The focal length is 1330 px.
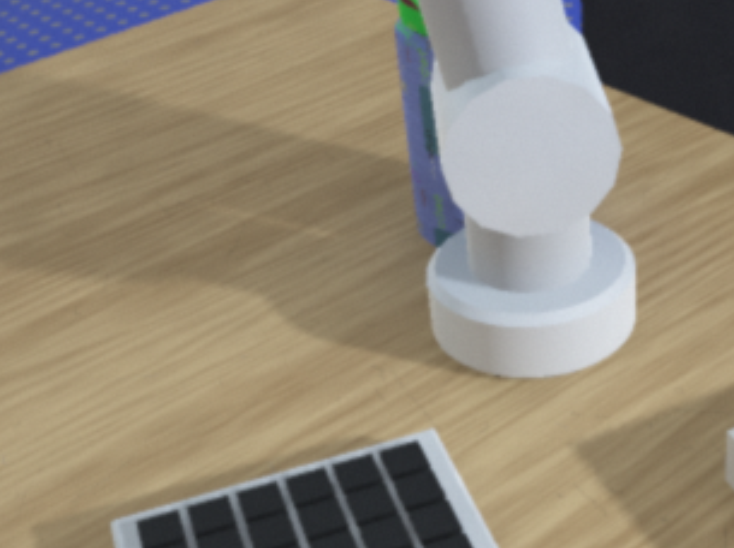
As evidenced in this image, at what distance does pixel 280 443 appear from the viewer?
1.847 ft

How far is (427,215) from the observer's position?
663mm

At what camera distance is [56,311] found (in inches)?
26.42

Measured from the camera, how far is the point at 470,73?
1.711ft

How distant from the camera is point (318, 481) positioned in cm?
51.1
